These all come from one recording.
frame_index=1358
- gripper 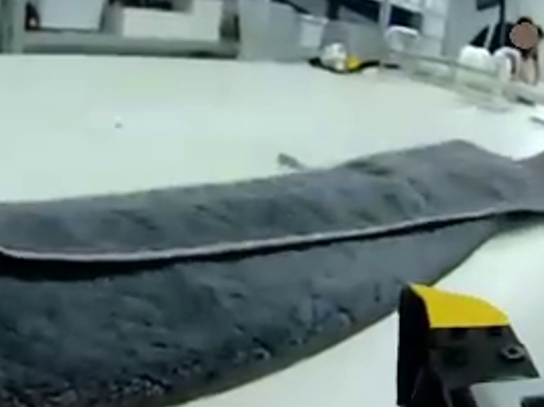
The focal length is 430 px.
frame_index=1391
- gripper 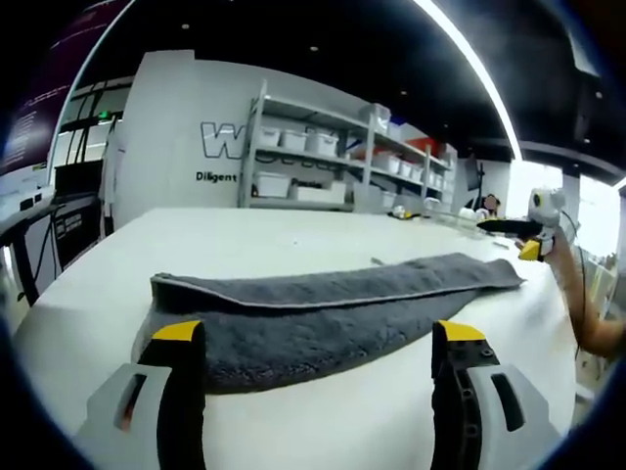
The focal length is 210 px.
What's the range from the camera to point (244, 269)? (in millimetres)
303 millimeters

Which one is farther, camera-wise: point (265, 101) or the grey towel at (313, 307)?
point (265, 101)

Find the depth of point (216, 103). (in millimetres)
2004 millimeters

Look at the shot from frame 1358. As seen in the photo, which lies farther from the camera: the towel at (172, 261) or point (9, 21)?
point (9, 21)

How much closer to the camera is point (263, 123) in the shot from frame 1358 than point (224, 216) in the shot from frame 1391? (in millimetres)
151 millimeters

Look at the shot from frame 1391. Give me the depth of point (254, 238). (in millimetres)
482 millimeters

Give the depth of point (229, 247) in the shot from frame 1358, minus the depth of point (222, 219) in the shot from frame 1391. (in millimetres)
-420 millimeters

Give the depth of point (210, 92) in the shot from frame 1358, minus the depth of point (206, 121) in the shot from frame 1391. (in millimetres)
-1313 millimeters

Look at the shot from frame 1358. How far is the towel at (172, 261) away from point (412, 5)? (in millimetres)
4510 millimeters

